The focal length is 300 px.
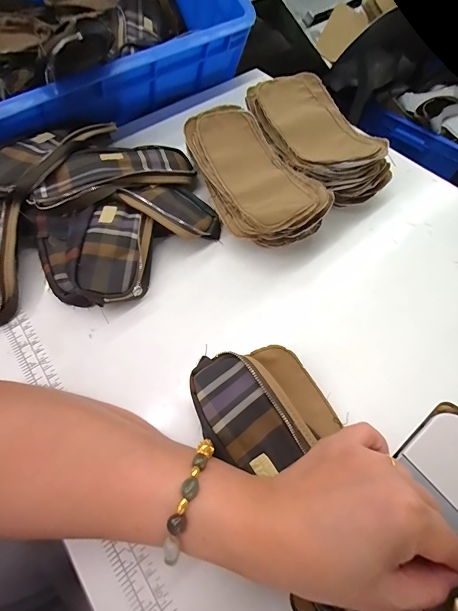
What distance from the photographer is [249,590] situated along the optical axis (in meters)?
0.202

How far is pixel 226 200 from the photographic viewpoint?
0.331 meters

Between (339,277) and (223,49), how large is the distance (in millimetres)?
405

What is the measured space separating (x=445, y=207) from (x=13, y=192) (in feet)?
1.579

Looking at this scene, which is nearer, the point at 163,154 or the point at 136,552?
the point at 136,552

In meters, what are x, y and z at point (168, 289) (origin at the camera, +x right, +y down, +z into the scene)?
(-0.062, -0.016, 0.312)

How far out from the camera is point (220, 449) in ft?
0.757

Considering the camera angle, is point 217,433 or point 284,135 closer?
point 217,433

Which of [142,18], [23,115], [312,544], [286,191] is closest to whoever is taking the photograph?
[312,544]

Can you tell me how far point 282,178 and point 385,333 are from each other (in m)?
0.196

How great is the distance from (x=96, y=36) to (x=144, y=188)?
0.160 metres

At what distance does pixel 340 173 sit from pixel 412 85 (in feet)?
3.082

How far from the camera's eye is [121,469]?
7.03 inches

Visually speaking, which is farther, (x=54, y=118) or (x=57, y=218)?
(x=54, y=118)

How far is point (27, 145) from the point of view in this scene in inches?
13.37

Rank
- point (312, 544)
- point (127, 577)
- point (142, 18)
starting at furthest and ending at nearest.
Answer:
point (142, 18) > point (127, 577) > point (312, 544)

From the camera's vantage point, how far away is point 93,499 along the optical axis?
174 mm

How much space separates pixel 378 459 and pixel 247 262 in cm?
21.5

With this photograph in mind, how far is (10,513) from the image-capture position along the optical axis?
171mm

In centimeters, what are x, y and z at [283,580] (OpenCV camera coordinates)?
(2.9, 14.8, 16.4)

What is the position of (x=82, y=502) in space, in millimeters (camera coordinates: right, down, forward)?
(-84, 112, 173)

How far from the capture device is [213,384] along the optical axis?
0.245 meters

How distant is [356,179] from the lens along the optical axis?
0.324 metres
